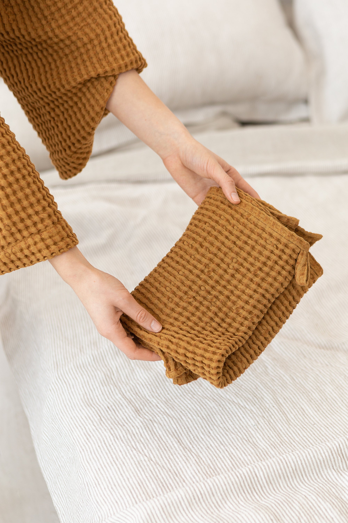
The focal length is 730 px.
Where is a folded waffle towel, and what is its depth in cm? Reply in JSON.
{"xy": [226, 289], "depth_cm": 91.8}
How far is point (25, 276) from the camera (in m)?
1.220
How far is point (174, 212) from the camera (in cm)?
135.2
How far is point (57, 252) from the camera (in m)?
0.880
